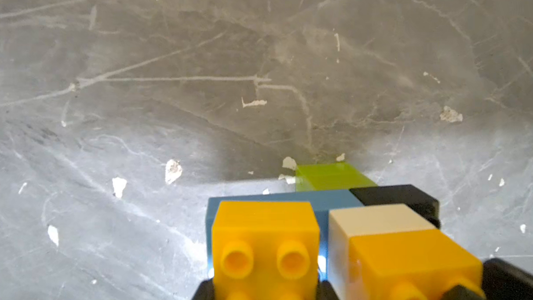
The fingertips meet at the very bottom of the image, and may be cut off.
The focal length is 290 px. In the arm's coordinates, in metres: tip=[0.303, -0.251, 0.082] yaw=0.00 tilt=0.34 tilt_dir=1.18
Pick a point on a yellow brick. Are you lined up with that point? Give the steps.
Yellow brick: pixel (264, 234)
Going straight down, the gripper lands at: (259, 297)
Error right in the picture ≈ 0.001 m
Error up in the picture ≈ 0.024 m
Picture right, in the arm's axes = (cos(yaw), sin(yaw)) = (cos(0.00), sin(0.00)) = (1.000, 0.000)
Picture up, in the arm's axes = (-sin(yaw), cos(yaw)) = (0.000, 1.000)
Move = error right × picture right + error up × picture up = 0.001 × (1.000, 0.000) + 0.024 × (0.000, 1.000) = (0.001, 0.024) m
Goal = tip + move = (0.303, -0.251) + (0.001, 0.024) = (0.304, -0.227) m
Distance to move = √(0.001² + 0.024²) = 0.024 m
Lined up (within 0.02 m)? 0.024 ≥ 0.02, so no
